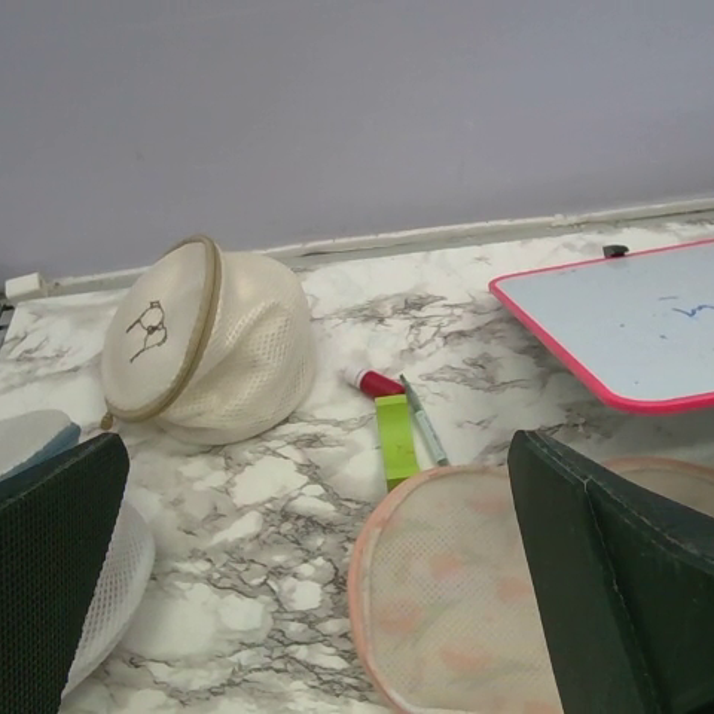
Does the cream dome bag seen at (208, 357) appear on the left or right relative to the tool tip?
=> left
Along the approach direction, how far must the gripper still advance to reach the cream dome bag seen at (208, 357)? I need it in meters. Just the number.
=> 0.220
